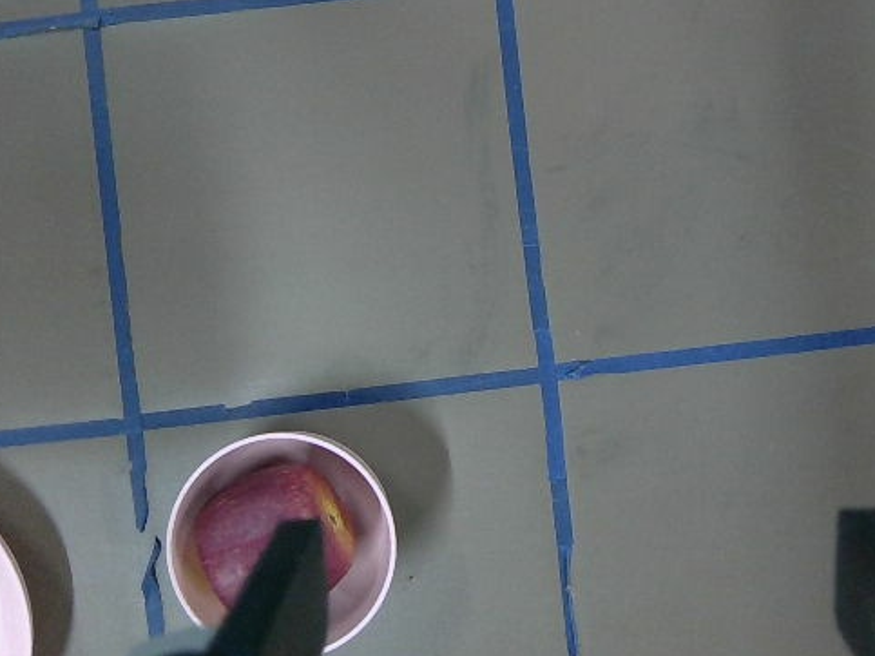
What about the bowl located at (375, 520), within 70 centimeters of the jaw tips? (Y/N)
Y

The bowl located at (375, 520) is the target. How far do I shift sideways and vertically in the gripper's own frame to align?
left: 9.3 centimeters, down: 14.2 centimeters

